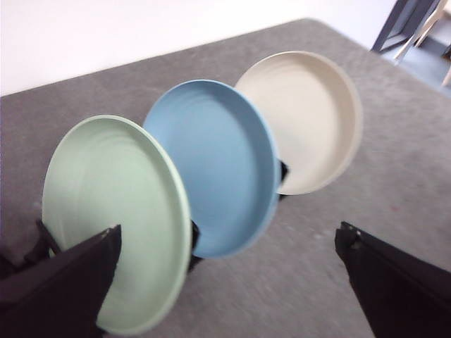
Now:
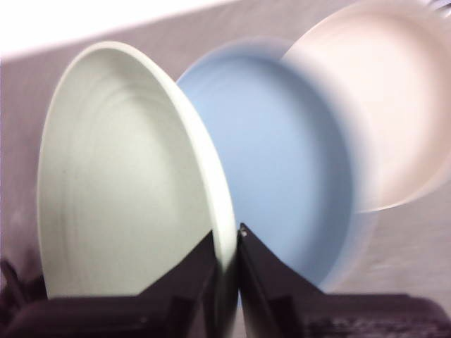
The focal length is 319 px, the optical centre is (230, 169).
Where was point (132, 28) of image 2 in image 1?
[120, 67]
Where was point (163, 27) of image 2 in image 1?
[145, 66]
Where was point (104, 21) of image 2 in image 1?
[98, 62]
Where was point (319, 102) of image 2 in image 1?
[245, 114]
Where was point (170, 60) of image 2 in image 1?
[151, 92]
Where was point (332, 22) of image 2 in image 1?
[266, 63]
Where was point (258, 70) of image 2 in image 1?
[209, 95]
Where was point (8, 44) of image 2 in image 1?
[21, 80]
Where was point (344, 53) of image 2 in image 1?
[276, 84]
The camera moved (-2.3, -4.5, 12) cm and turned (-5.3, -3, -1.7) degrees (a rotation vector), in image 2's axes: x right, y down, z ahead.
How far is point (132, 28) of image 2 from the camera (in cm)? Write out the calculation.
Match in image 1: (120, 67)
Lens distortion: small
With the camera's turn undone = (120, 67) rotated by (5.3, 3, 1.7) degrees = (138, 32)
Disparity in x = 138 - 132 = 6 px, too small to triangulate
Estimated depth: about 51.6 cm
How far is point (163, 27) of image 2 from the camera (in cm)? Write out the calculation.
Match in image 1: (145, 66)
Lens distortion: small
With the camera's turn undone = (145, 66) rotated by (5.3, 3, 1.7) degrees = (164, 32)
Disparity in y = 32 - 27 = 5 px, too small to triangulate
Estimated depth: about 52.9 cm
